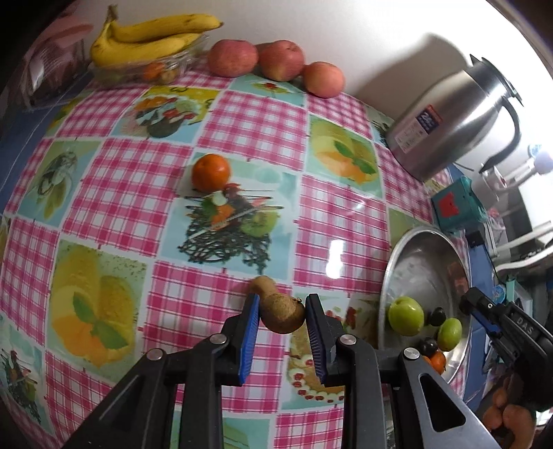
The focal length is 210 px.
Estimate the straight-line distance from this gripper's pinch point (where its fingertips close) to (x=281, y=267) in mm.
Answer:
64

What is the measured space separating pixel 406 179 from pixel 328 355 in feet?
1.101

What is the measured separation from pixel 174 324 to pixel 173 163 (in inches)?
6.18

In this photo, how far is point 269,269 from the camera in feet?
0.621

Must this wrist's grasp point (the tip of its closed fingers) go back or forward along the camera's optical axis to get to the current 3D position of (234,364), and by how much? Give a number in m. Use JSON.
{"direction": "back", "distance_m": 0.060}

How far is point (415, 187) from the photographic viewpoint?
305mm

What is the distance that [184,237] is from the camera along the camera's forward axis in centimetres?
17.4

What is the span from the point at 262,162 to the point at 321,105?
179 mm

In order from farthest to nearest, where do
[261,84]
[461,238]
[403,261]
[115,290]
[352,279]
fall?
[461,238] → [261,84] → [403,261] → [352,279] → [115,290]

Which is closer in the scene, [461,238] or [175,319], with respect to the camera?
[175,319]

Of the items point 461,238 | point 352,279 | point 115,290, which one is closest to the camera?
point 115,290

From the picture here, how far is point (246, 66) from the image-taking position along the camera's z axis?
9.38 inches

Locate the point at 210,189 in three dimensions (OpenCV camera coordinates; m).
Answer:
(-0.062, -0.048, 0.178)

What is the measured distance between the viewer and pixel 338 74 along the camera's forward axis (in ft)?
0.844

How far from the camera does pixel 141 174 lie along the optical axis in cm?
17.6

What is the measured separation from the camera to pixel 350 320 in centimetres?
19.9

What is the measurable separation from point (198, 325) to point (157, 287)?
0.047 m

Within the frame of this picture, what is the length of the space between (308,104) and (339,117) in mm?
57

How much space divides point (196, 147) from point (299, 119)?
14.8cm

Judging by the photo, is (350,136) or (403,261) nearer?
(403,261)

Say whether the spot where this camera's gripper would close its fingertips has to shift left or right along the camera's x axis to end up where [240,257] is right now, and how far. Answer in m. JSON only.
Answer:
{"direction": "left", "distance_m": 0.034}

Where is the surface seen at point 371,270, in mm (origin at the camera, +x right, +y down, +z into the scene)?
(103, 31, 223)

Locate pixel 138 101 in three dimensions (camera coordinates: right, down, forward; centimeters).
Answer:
(-19.7, -19.8, 19.5)

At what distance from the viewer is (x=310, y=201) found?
0.224 metres

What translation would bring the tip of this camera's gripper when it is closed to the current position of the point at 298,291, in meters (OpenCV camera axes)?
(0.017, 0.009, 0.061)

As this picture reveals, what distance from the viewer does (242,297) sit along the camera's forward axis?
0.176 meters
